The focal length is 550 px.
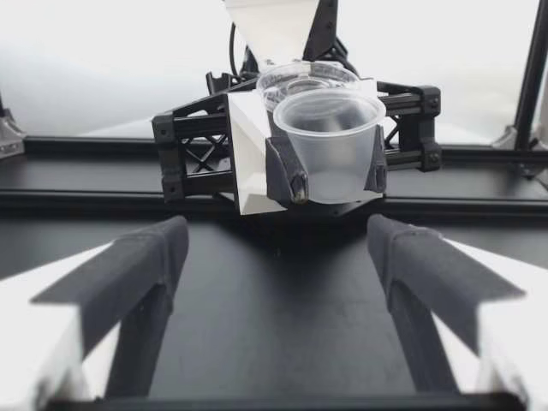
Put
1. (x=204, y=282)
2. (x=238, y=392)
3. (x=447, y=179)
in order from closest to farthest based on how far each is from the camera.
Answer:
(x=238, y=392) → (x=204, y=282) → (x=447, y=179)

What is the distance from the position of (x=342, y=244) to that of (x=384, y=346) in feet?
0.49

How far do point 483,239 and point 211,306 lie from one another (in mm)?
290

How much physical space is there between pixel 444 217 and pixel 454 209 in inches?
0.54

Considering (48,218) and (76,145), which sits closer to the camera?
(48,218)

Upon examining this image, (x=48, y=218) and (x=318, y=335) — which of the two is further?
(x=48, y=218)

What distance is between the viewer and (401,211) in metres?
0.61

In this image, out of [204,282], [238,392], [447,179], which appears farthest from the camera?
[447,179]

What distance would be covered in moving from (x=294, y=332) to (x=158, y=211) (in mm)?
248

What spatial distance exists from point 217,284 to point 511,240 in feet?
1.00

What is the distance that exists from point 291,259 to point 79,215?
0.825 ft

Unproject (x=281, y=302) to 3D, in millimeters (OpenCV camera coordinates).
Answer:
(-8, 87, 474)

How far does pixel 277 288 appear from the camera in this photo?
0.49 metres

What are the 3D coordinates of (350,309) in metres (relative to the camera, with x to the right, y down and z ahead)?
(0.051, 0.091, 0.466)

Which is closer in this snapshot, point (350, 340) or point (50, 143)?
point (350, 340)

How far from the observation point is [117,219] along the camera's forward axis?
59.9cm

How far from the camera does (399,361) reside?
0.42m

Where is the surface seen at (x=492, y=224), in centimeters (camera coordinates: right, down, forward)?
(21.9, 2.4, 59.3)

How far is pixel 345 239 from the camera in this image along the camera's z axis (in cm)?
56.6

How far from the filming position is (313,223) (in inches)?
23.35

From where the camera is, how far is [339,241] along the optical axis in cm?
56.2

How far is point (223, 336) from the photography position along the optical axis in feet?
1.43

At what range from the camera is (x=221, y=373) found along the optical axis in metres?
0.40
